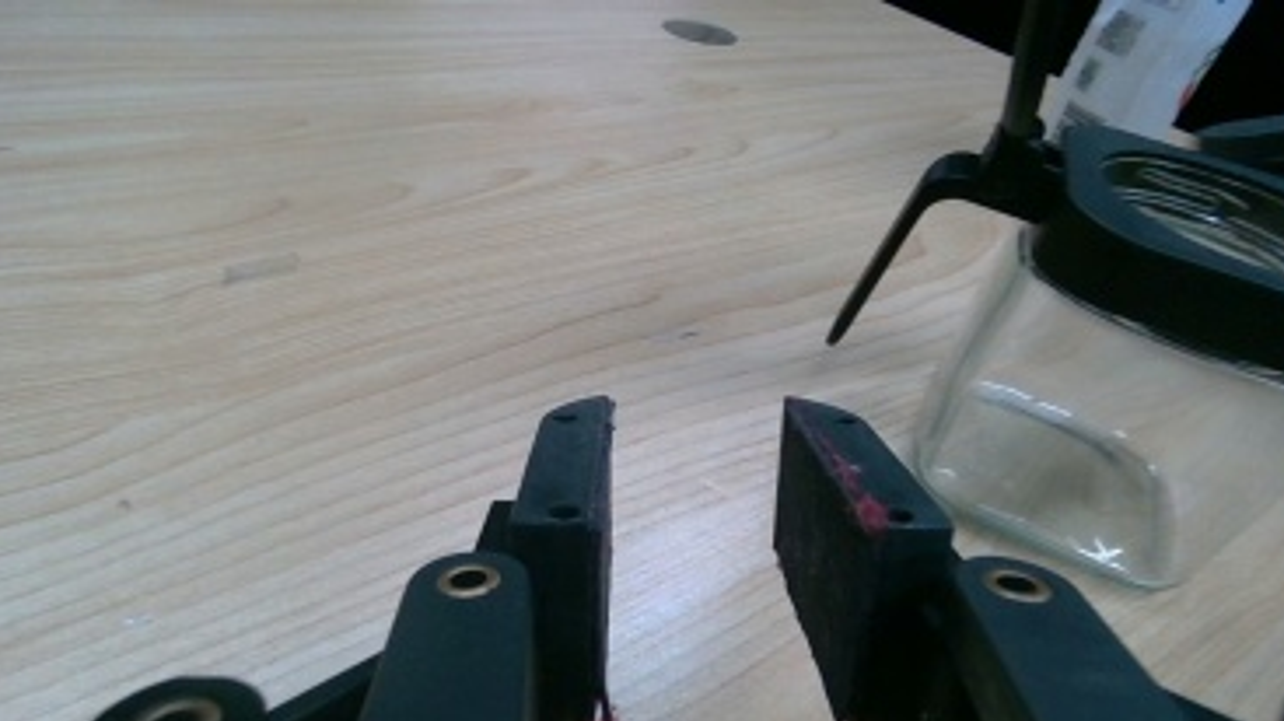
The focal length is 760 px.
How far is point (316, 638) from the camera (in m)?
0.15
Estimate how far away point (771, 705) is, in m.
0.15
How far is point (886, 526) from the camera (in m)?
0.07
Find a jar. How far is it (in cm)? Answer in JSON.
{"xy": [1149, 386], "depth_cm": 15.6}
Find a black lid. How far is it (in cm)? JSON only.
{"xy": [1208, 250], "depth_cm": 14.1}
